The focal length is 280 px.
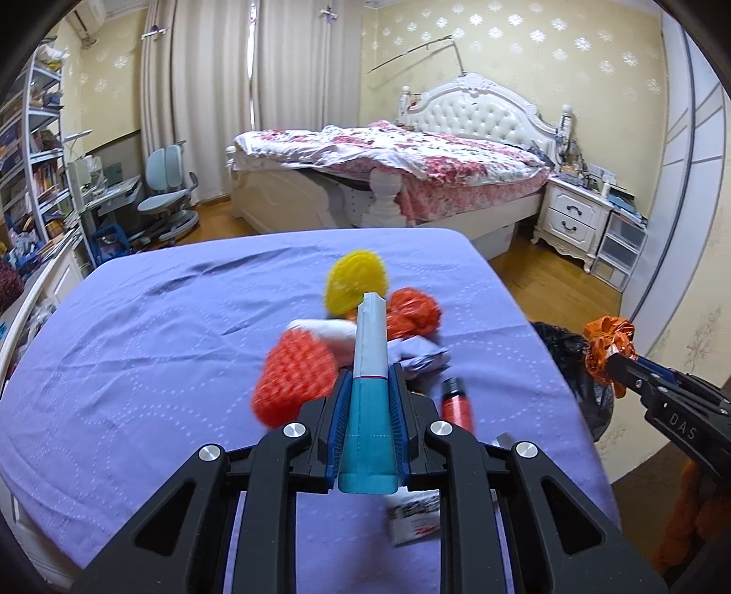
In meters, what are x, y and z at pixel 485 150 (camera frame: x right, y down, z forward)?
(0.747, -0.988, 1.457)

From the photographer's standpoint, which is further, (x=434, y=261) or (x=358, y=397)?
(x=434, y=261)

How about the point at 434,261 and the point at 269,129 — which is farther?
the point at 269,129

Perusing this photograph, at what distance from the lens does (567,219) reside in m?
1.552

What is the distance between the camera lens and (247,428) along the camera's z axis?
0.186 metres

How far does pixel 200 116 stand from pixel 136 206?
1.024 meters

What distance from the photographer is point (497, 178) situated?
109.3 centimetres

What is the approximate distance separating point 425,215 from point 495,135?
6.140 feet

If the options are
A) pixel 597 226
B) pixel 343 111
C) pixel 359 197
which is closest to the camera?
pixel 359 197

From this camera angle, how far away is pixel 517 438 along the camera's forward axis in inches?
6.86

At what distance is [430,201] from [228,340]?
0.835 meters

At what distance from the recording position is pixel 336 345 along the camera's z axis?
8.55 inches

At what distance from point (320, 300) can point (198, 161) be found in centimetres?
278.3

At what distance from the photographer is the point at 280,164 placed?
109.3 centimetres

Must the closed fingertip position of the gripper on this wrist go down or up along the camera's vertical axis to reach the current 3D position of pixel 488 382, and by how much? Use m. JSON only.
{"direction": "down", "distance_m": 0.030}

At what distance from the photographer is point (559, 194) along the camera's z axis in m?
1.523

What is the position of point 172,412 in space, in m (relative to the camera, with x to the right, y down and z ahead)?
(-0.167, 0.090, 0.185)

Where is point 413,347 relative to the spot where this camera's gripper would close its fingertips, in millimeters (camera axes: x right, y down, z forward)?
(36, -3, 83)

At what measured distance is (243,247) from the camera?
1.319 feet

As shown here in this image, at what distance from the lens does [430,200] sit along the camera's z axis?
899 mm

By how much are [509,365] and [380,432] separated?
0.189 m

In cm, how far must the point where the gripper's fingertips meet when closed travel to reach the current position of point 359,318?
3.2

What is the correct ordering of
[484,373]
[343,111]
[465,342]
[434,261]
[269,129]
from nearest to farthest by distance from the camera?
[484,373] < [465,342] < [434,261] < [269,129] < [343,111]

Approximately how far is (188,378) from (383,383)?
0.207 m

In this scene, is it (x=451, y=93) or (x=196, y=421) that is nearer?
(x=196, y=421)

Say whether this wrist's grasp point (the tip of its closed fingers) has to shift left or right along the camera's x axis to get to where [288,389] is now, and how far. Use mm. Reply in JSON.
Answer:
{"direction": "left", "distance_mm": 46}

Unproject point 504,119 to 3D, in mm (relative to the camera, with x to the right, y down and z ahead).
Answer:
(1197, -1641, 1836)
